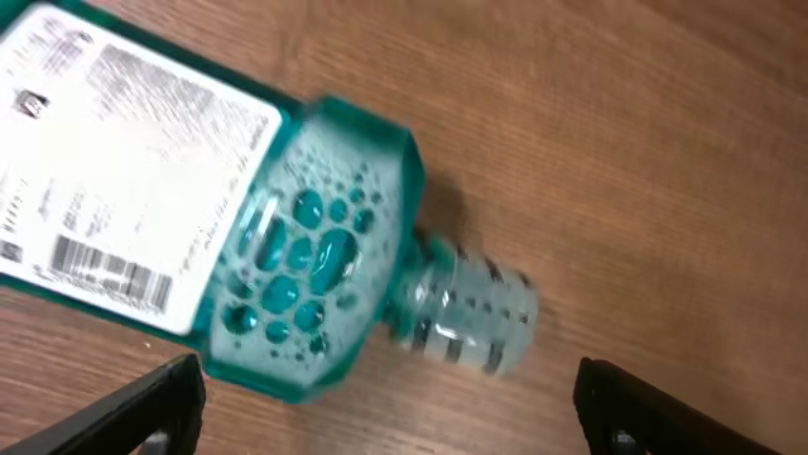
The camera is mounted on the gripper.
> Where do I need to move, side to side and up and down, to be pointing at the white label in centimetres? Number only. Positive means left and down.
(5.5, -5.2)
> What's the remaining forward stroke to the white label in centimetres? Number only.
1.2
